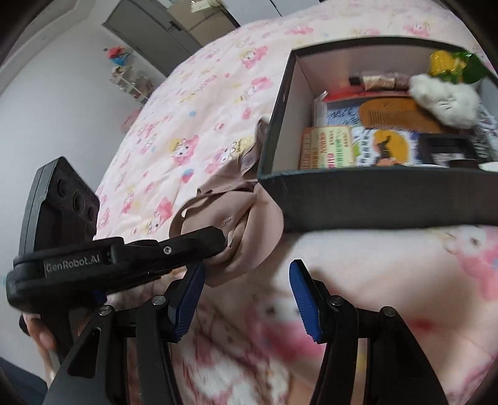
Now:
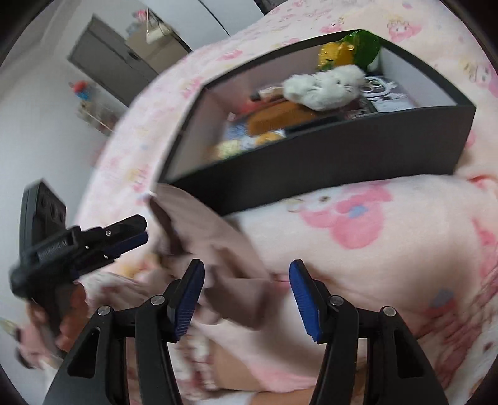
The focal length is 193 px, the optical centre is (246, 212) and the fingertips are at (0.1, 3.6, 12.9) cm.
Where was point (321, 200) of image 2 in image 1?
[473, 243]
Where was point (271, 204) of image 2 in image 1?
[414, 233]
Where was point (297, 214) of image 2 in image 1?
[455, 256]
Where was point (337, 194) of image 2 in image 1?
[483, 239]
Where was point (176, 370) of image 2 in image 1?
out of view
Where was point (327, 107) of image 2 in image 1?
[456, 125]
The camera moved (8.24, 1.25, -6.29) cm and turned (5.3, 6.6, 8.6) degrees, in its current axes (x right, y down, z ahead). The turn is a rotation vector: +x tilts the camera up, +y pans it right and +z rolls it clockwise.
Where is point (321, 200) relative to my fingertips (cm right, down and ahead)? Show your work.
Match in image 1: (473, 243)
Lens distortion: too large to triangulate
Depth by eye ≈ 13.0 cm
Right of the camera ≈ 5.3 cm
Down from the camera ≈ -0.9 cm
From the fingertips = (right, down, depth) - fingertips = (5.3, -0.9, 13.0) - (0.1, 3.6, 12.9) = (5.2, -4.5, 0.1) cm
Between the fingers? no
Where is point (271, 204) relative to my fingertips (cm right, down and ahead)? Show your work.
Match in image 1: (414, 233)
Lens distortion: too large to triangulate
Depth by eye ≈ 16.4 cm
Right of the camera = (x - centre x) × depth / focal length = (271 - 246) × 16.4 / 193 = 2.1 cm
Down from the camera = (y - centre y) × depth / focal length = (204 - 212) × 16.4 / 193 = -0.7 cm
From the fingertips = (right, down, depth) - fingertips = (2.1, -0.7, 16.4) - (0.1, 3.6, 12.9) = (2.0, -4.3, 3.5) cm
Between the fingers? no
